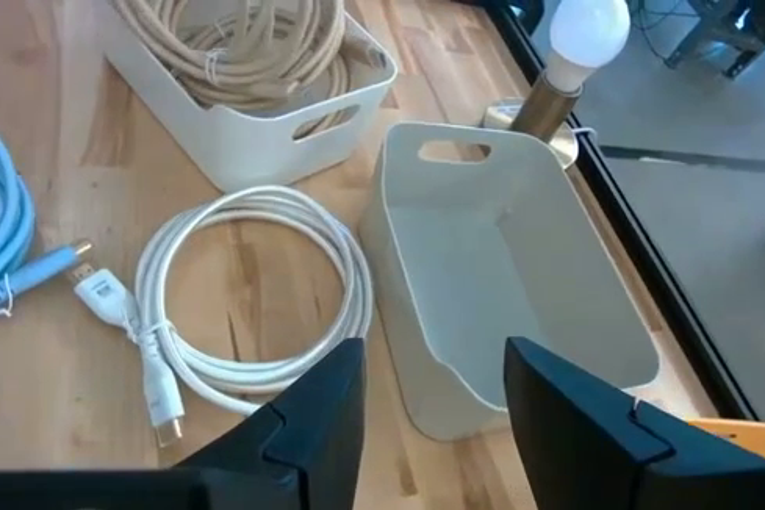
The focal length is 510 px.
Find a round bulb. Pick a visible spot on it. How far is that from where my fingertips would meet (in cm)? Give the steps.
Where the fingertips would meet: pixel (448, 366), depth ≈ 10.9 cm
Round bulb: pixel (590, 25), depth ≈ 37.2 cm
Ahead = object depth - fingertip depth = 37.2 - 10.9 = 26.3 cm
Right of the fingertips ≈ 13.1 cm
Down from the fingertips ≈ -20.5 cm
Total distance = √(ahead² + right² + down²) = √(26.3² + 13.1² + (-20.5)²) = 35.8 cm
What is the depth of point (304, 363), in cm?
28.7
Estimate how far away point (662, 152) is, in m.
2.431
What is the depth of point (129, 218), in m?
0.313
